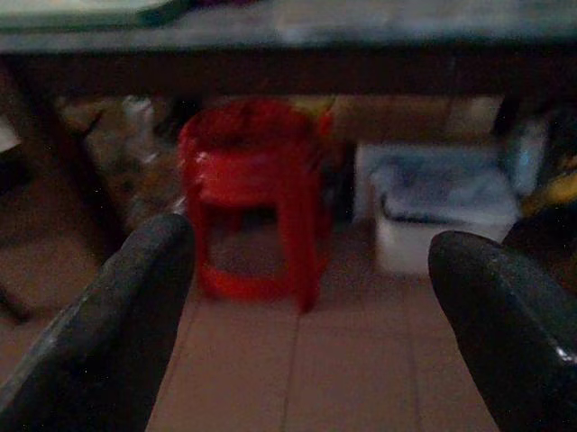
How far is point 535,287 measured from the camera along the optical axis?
68 millimetres

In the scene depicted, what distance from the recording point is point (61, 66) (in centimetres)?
52.3

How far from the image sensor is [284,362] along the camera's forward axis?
87.3 centimetres

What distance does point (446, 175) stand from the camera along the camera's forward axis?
0.93 m

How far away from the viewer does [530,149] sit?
92.5cm

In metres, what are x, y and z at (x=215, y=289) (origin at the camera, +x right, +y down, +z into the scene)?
(-0.205, 0.197, 0.972)

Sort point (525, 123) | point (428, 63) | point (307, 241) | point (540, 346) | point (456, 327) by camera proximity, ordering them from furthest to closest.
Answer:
point (525, 123), point (307, 241), point (428, 63), point (456, 327), point (540, 346)

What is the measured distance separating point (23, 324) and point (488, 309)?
121.4cm

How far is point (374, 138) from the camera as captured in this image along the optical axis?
102.6 cm

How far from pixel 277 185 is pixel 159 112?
556 mm

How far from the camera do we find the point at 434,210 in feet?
2.83

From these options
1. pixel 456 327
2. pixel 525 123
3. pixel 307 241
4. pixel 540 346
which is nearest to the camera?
pixel 540 346

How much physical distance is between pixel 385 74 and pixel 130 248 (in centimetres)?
47.0

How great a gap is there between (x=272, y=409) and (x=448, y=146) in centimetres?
80.1

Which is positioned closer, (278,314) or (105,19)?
(105,19)

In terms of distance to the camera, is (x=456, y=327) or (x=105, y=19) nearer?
(x=456, y=327)

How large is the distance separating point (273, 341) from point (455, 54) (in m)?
0.73

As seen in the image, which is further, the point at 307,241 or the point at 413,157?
the point at 413,157

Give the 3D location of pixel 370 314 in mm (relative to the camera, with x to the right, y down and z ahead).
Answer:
(201, 258, 949)

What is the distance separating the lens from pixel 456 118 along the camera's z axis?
0.99 meters

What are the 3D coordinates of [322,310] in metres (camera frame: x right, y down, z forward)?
(0.079, 0.252, 0.964)

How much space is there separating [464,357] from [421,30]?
0.43 metres

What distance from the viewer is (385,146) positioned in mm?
1017
